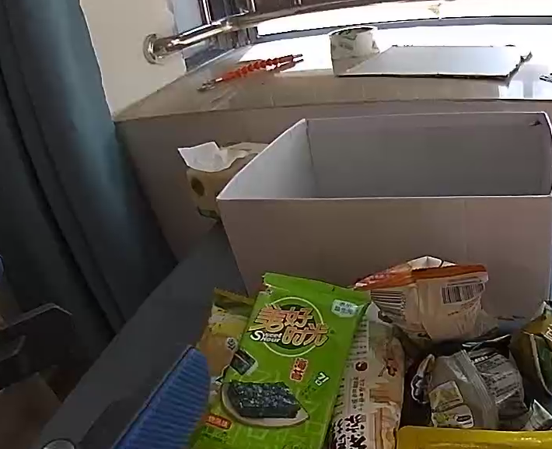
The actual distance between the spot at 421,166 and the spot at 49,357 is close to forty-seven centimetres.
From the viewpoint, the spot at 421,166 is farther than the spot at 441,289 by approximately twenty-seven centimetres.
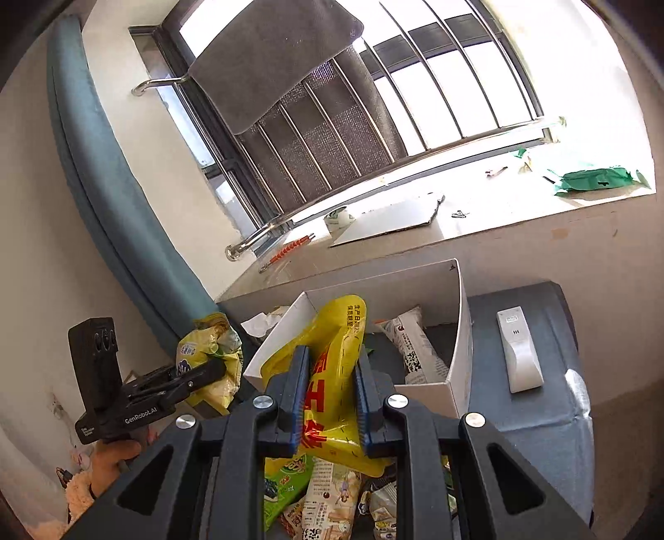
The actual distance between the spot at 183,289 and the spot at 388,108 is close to eighty-four centimetres.
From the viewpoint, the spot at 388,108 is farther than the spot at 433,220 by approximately eighteen centimetres.
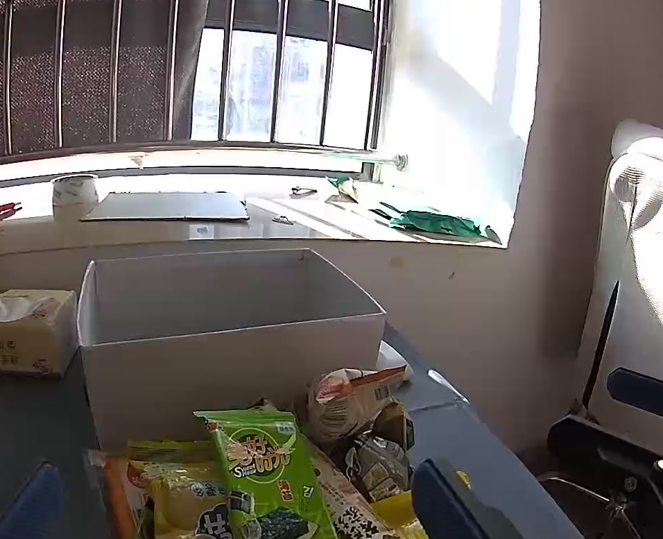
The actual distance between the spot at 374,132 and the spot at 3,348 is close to one hundred seven centimetres.
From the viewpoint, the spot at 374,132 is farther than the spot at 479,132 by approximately thirty-one centimetres.
